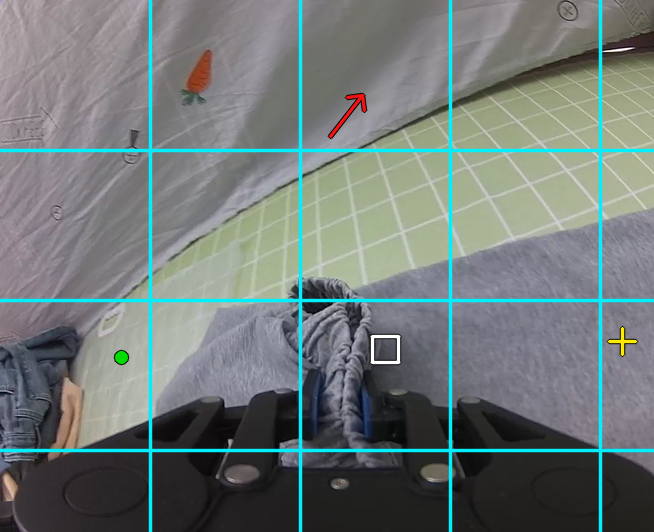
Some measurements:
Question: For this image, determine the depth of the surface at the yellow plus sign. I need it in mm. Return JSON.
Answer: {"value_mm": 127}

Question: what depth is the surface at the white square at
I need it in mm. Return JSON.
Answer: {"value_mm": 203}

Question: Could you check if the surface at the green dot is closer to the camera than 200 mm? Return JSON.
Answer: {"value": false}

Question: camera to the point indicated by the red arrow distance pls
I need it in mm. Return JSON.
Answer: {"value_mm": 358}

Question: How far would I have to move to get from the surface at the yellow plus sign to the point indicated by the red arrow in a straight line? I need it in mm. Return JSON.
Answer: {"value_mm": 355}

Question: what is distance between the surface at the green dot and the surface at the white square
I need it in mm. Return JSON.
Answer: {"value_mm": 395}

